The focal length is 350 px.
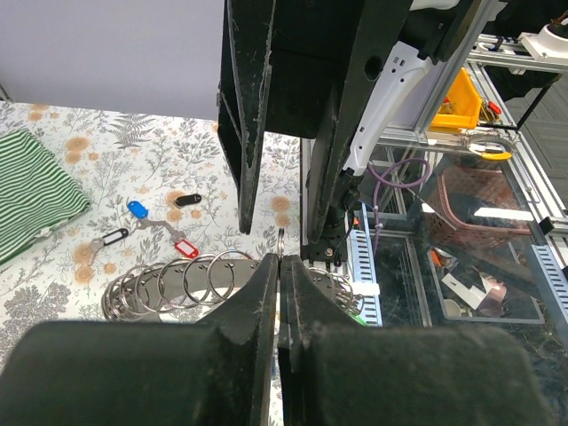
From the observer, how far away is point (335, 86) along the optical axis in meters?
0.167

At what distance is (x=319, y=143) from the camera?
174 mm

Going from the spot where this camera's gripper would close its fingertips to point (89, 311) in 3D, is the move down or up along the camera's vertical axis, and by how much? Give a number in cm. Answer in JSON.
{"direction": "down", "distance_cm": 12.5}

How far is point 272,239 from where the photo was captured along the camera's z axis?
63.5 centimetres

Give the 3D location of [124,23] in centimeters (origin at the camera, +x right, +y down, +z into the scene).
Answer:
(-32.6, -39.1, 68.7)

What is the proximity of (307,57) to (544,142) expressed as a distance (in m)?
2.793

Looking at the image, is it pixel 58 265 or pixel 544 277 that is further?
pixel 544 277

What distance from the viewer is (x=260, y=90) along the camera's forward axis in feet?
0.477

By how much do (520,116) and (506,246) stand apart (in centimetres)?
156.3

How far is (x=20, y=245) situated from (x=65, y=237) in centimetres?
6.2

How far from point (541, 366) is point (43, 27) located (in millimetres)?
1112

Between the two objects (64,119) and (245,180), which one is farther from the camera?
(64,119)

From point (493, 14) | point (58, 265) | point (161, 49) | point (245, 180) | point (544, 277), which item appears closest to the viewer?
point (245, 180)

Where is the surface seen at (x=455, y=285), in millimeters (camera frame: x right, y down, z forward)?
(306, 123, 620)

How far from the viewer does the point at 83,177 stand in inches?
26.51

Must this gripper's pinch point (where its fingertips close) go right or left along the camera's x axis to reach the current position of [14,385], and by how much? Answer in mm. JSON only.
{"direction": "left", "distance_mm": 20}

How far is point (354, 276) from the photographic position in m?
0.605

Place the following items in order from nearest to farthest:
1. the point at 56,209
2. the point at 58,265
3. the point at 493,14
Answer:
the point at 58,265, the point at 56,209, the point at 493,14

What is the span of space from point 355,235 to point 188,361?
0.644 m

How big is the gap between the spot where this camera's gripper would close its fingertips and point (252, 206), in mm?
26

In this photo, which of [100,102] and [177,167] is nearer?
[177,167]

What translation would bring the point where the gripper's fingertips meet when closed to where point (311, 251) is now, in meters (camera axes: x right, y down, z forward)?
(0.049, 0.042, 0.470)

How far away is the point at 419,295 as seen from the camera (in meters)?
0.599

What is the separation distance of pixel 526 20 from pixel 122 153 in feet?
4.687

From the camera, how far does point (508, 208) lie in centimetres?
75.4

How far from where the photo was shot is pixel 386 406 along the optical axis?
0.029m

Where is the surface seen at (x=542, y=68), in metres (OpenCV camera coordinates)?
(0.855, -0.496, 1.136)
